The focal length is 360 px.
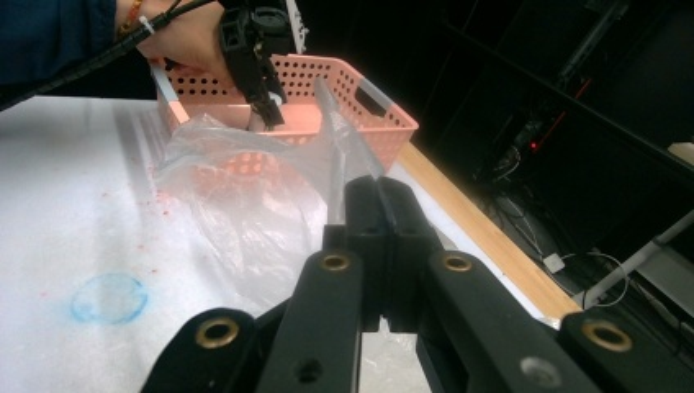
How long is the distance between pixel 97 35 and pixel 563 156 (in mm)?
1946

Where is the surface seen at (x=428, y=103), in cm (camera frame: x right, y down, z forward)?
(33.9, -38.3, 147.6)

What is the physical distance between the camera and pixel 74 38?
0.301 metres

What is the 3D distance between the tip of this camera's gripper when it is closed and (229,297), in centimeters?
22.4

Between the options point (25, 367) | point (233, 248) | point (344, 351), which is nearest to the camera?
point (344, 351)

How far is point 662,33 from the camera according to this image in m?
1.481

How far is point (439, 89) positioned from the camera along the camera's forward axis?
1429 mm

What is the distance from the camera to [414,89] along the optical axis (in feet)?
4.839

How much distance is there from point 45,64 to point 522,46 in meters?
1.480

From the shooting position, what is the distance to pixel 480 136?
1.558 m

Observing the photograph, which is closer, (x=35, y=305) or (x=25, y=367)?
(x=25, y=367)

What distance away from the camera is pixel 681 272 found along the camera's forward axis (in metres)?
1.272

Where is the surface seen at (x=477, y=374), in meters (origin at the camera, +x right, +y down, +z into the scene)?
(0.019, 0.026, 0.052)

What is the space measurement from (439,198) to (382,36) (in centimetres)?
112.0

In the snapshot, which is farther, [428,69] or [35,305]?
[428,69]

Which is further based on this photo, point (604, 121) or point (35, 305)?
point (604, 121)

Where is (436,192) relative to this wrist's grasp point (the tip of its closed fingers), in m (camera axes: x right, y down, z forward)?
(0.128, -0.012, 0.429)

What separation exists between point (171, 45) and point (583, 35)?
74.95 inches

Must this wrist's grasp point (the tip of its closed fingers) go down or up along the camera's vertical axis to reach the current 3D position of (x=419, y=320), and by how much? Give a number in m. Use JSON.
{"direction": "down", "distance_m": 0.021}

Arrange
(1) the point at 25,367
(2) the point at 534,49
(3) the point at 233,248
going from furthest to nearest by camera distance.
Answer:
(2) the point at 534,49, (3) the point at 233,248, (1) the point at 25,367

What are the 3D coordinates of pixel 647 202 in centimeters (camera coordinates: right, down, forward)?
(115.7, 2.3, 135.7)

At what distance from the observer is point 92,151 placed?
37.0 centimetres

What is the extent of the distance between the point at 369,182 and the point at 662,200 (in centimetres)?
166.4

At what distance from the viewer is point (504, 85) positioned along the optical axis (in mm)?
1399

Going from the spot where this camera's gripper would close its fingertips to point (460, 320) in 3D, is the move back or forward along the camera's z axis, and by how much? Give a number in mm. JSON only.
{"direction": "back", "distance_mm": 54}

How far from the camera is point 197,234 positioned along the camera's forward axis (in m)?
0.331

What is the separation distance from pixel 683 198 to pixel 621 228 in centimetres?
24.1
